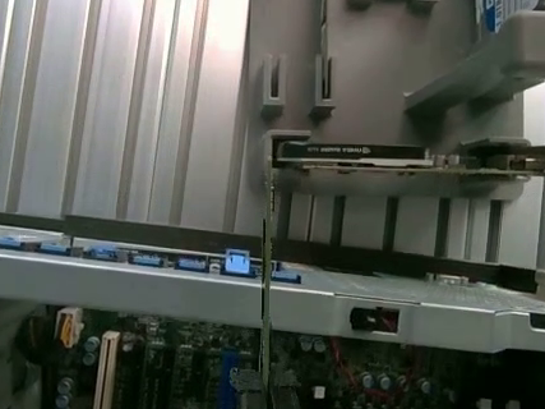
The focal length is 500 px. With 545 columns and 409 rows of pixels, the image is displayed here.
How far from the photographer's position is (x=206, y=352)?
13.62 inches

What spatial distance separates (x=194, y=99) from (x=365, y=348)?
0.712ft

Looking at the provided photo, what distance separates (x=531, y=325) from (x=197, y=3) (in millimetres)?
302

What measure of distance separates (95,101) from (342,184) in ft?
0.632

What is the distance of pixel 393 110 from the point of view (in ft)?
1.236

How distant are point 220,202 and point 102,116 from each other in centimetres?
10.7

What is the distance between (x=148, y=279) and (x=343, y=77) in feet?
0.778

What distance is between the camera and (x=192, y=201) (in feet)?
1.196

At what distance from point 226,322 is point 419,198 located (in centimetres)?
23.4

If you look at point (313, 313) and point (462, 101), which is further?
point (462, 101)

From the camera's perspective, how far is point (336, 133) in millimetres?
369

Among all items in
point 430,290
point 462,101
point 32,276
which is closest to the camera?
point 32,276

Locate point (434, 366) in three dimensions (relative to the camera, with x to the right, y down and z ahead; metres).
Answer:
(0.114, 0.114, 0.362)

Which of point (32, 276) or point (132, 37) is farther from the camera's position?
point (132, 37)

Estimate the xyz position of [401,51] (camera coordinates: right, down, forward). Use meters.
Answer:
(0.096, -0.114, 0.379)

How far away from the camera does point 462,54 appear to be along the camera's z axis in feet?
1.260

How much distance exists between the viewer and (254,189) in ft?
1.215

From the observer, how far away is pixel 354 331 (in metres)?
0.206

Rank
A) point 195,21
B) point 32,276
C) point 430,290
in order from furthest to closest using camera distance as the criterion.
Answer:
point 195,21
point 430,290
point 32,276

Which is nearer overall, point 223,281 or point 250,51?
point 223,281

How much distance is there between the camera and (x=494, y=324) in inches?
8.34

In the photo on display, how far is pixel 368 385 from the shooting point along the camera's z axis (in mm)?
348

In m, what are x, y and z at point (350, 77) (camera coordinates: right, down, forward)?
(0.057, -0.094, 0.373)
